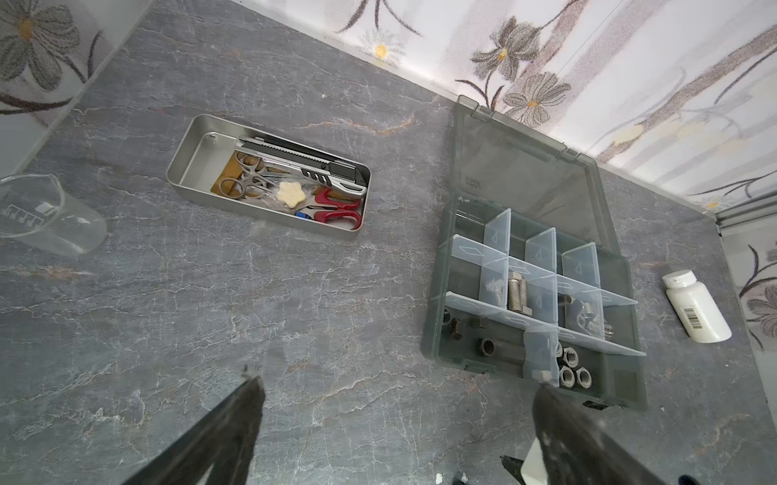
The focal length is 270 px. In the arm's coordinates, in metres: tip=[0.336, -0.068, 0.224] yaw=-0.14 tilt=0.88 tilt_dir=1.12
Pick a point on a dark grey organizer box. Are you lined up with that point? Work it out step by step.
Dark grey organizer box: at (432, 332)
Spot straight below the gripper: (326, 362)
Offset right in the image: about 0.103 m
Offset up in the image: about 0.027 m
Image right, in the arm's axes = (cos(yaw), sin(yaw)) = (cos(-0.14), sin(-0.14)) = (0.990, -0.140)
Image up, in the arm's axes = (-sin(yaw), cos(yaw)) = (0.140, 0.990)
Move = offset right * image right + offset up * image up = 0.103 * (0.990, -0.140) + 0.027 * (0.140, 0.990) = (0.106, 0.012) m
Goal = tip + move = (0.336, -0.068) + (0.106, 0.012) = (0.442, -0.056) m
Length of the move = sqrt(0.106^2 + 0.012^2) = 0.107 m
Lined up (within 0.02 m)? 0.107 >= 0.02, so no
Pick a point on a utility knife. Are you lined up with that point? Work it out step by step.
Utility knife: at (302, 167)
Spot straight below the gripper: (326, 362)
Offset right in the image: about -0.046 m
Offset up in the image: about 0.196 m
Image right, in the arm's axes = (cos(yaw), sin(yaw)) = (cos(-0.14), sin(-0.14)) = (0.990, -0.140)
Image up, in the arm's axes = (-sin(yaw), cos(yaw)) = (0.140, 0.990)
Move = offset right * image right + offset up * image up = -0.046 * (0.990, -0.140) + 0.196 * (0.140, 0.990) = (-0.018, 0.200) m
Goal = tip + move = (0.336, -0.068) + (-0.018, 0.200) = (0.318, 0.132) m
Length of the move = sqrt((-0.018)^2 + 0.200^2) = 0.201 m
Lined up (within 0.02 m)? 0.201 >= 0.02, so no
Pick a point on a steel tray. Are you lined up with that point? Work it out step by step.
Steel tray: at (202, 160)
Spot straight below the gripper: (326, 362)
Offset right in the image: about -0.150 m
Offset up in the image: about 0.196 m
Image right, in the arm's axes = (cos(yaw), sin(yaw)) = (cos(-0.14), sin(-0.14)) = (0.990, -0.140)
Image up, in the arm's axes = (-sin(yaw), cos(yaw)) = (0.140, 0.990)
Move = offset right * image right + offset up * image up = -0.150 * (0.990, -0.140) + 0.196 * (0.140, 0.990) = (-0.121, 0.215) m
Goal = tip + move = (0.336, -0.068) + (-0.121, 0.215) = (0.215, 0.147) m
Length of the move = sqrt((-0.121)^2 + 0.215^2) = 0.247 m
Lined up (within 0.02 m)? 0.247 >= 0.02, so no
